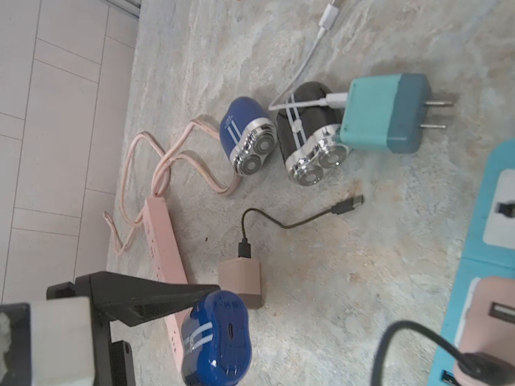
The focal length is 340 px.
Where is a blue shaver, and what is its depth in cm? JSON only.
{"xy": [212, 351], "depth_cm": 20.7}
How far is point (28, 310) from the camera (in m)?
0.134
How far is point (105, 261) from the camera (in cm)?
76.3
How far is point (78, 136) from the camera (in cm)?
72.1
